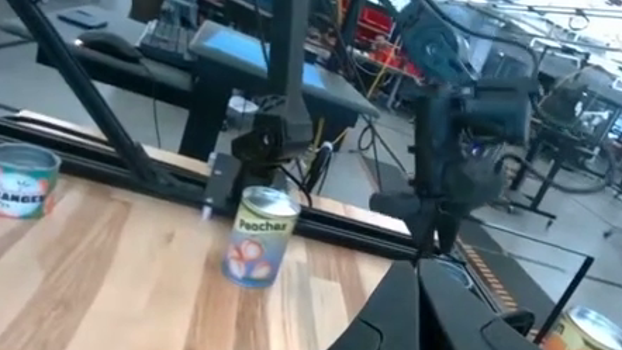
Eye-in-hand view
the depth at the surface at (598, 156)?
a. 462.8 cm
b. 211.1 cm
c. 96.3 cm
a
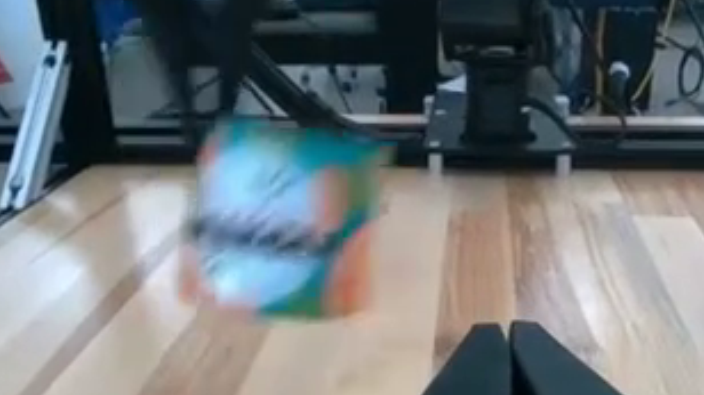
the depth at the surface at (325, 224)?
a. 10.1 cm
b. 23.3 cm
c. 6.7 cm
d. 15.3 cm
b
